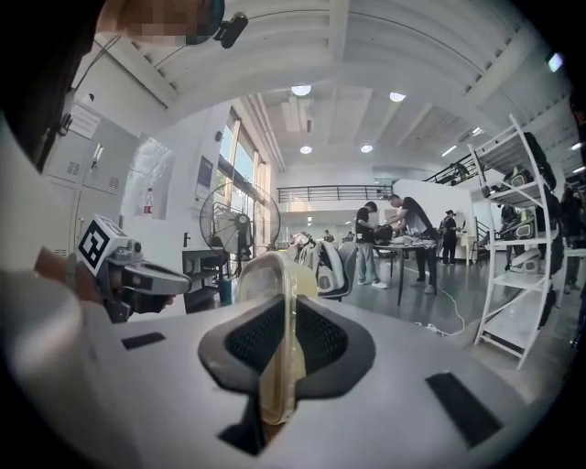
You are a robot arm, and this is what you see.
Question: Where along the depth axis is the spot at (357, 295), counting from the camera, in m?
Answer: 1.81

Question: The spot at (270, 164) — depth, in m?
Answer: 5.64

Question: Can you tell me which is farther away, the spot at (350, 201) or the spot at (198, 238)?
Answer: spot at (350, 201)

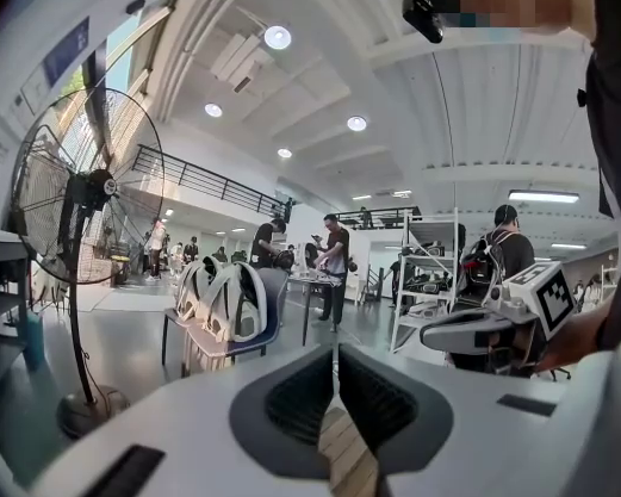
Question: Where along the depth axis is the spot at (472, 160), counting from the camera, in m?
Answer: 1.72

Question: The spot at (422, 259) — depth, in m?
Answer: 1.76

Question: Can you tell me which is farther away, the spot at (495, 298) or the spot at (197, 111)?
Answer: spot at (197, 111)

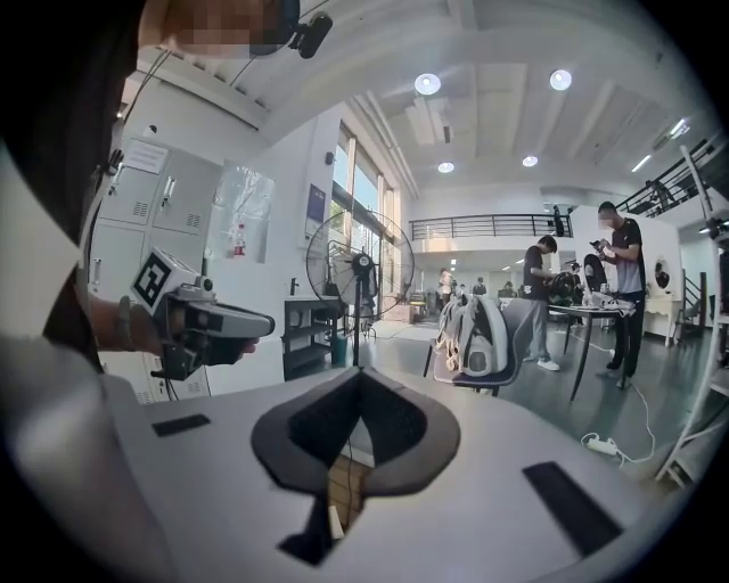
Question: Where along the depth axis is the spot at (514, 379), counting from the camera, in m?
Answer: 0.60

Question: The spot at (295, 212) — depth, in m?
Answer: 1.72

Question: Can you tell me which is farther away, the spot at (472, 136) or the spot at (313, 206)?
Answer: spot at (472, 136)

